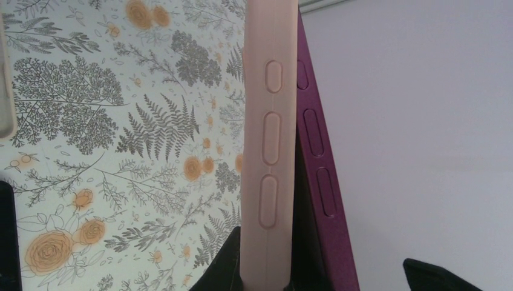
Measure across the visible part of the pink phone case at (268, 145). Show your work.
True span ~ 1.2 cm
Opposite edges: (244, 145), (295, 145)
Apparent span = 295 - 244 = 51 px
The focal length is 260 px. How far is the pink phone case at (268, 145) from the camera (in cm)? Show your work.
Depth = focal length * true span / apparent span = 260 * 1.2 / 51 = 6.1 cm
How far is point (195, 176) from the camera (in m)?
0.443
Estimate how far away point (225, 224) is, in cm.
50.8
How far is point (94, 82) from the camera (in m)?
0.303
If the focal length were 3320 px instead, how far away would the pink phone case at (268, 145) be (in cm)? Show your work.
Depth = focal length * true span / apparent span = 3320 * 1.2 / 51 = 78.1 cm
